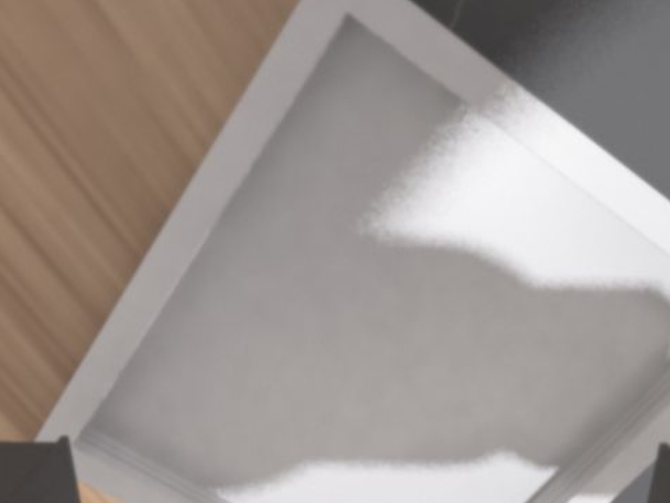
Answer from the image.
Depth of pixel <20, 20> from the viewer (mm)?
~100 mm
Depth of the tray at pixel <404, 322> from the viewer (mm)?
~109 mm
Depth of pixel <223, 234> from the viewer (mm)?
~106 mm
Depth of pixel <84, 186> from the viewer (mm)?
~108 mm
Depth of pixel <493, 280> from the viewer (mm)?
~105 mm
Depth of pixel <113, 463> from the viewer (mm)?
~116 mm
